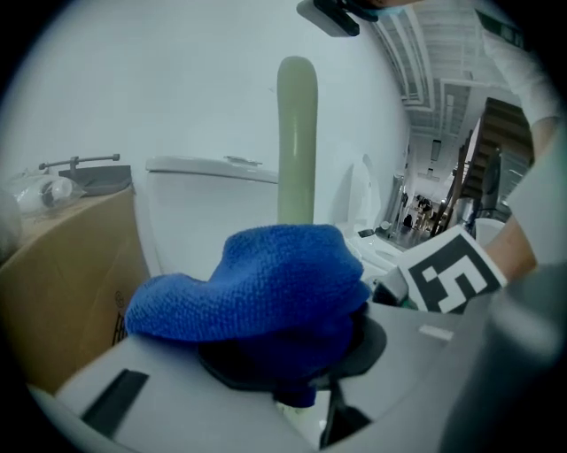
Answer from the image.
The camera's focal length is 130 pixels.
**Find a white toilet. Give the pixel, then the depth in m.**
column 204, row 209, 0.228 metres

